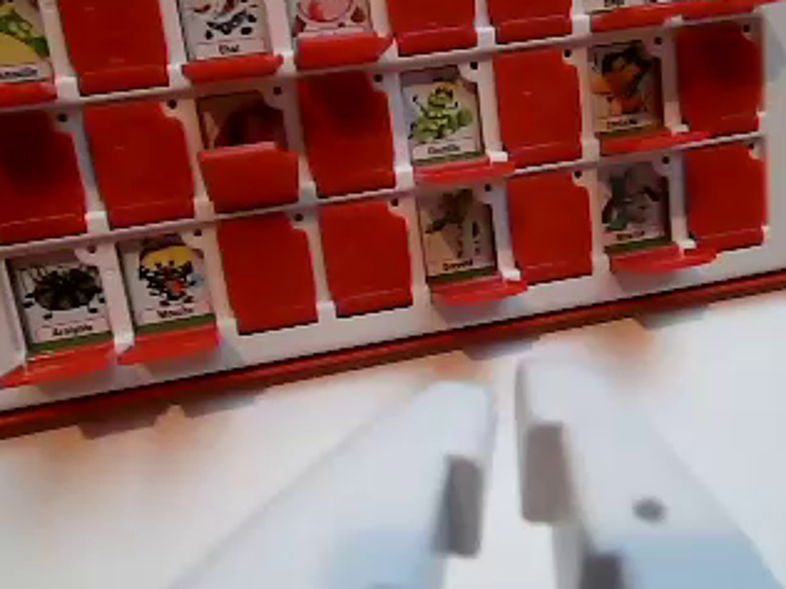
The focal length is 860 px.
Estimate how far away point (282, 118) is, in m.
0.261
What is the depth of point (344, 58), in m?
0.257
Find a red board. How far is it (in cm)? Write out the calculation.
Pixel: (110, 21)
Edge pixels: (63, 31), (161, 15)
Apparent span = √((161 - 63)² + (31 - 15)²) = 99 px
Actual span ≈ 2.7 cm
Depth = focal length · actual span / apparent span = 860 · 2.7 / 99 = 23.5 cm
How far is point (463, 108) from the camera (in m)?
0.278
